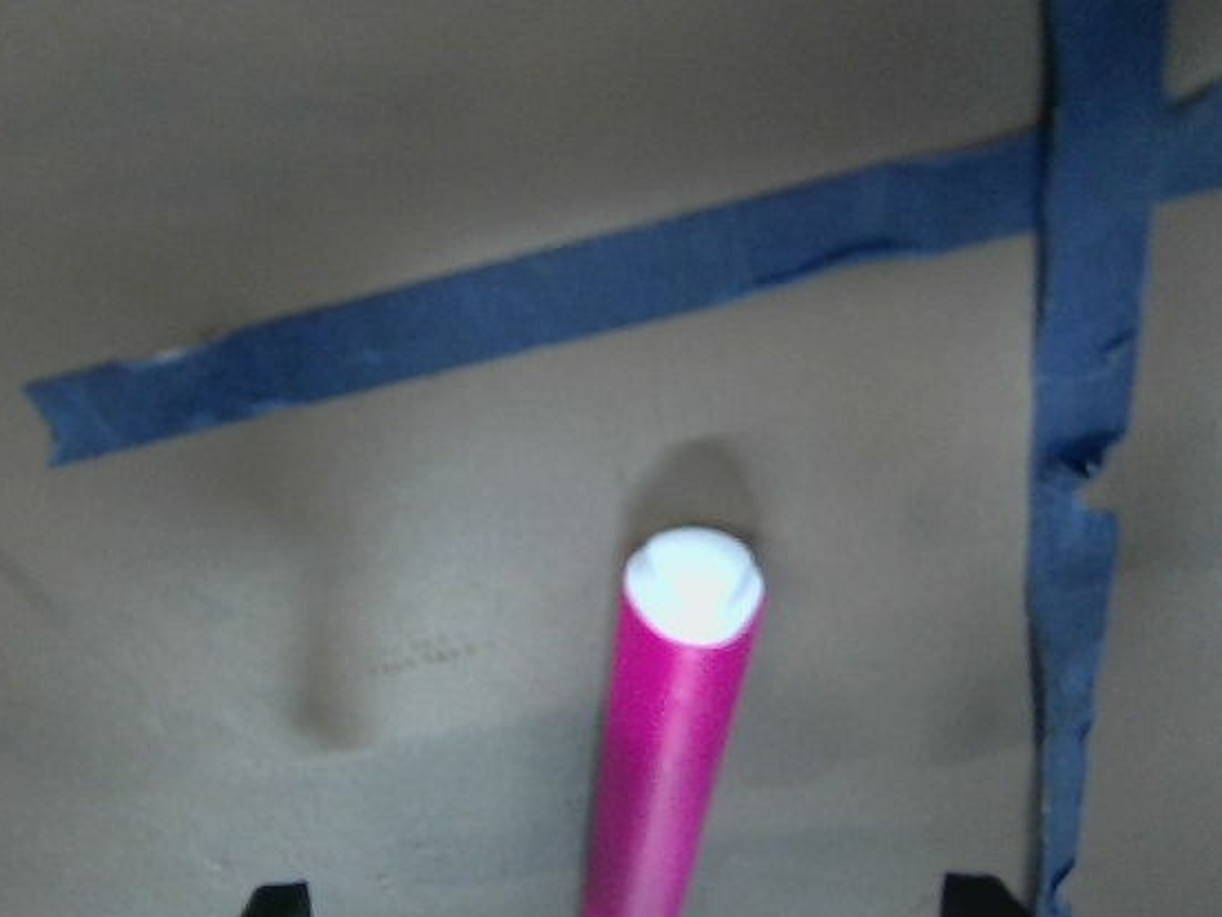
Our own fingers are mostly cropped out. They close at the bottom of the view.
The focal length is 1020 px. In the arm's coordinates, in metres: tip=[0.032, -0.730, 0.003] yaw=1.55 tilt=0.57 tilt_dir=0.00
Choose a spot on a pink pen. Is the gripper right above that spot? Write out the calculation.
Pink pen: pixel (689, 610)
Going straight down, the gripper lands at: (622, 909)
Error right in the image ~ 0.004 m
Error up in the image ~ 0.071 m
Image right, in the arm's axes = (cos(yaw), sin(yaw)) = (cos(1.55), sin(1.55)) = (0.021, 1.000)
Image up, in the arm's axes = (-sin(yaw), cos(yaw)) = (-1.000, 0.021)
Move = error right * image right + error up * image up = 0.004 * (0.021, 1.000) + 0.071 * (-1.000, 0.021) = (-0.071, 0.005) m
New position = tip + move = (0.032, -0.730) + (-0.071, 0.005) = (-0.039, -0.725) m
Length of the move = sqrt((-0.071)**2 + 0.005**2) = 0.071 m
Lined up (within 0.02 m)? 0.071 >= 0.02, so no
